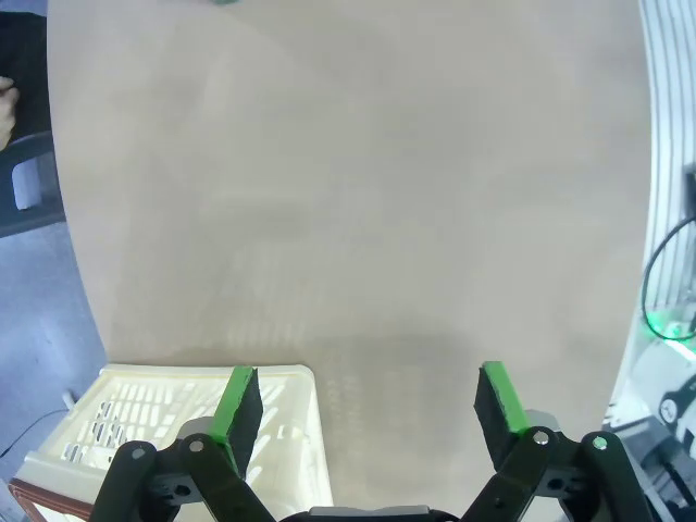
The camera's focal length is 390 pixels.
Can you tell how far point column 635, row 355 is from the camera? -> 0.52 m.
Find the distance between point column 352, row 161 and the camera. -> 0.32 m.
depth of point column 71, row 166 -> 0.31 m.
